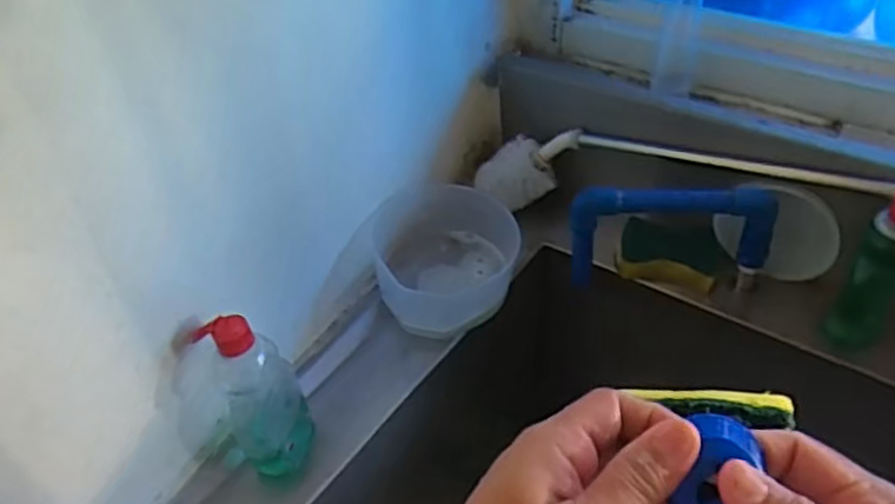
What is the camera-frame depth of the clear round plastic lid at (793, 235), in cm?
67.9
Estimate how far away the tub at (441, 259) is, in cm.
73.0
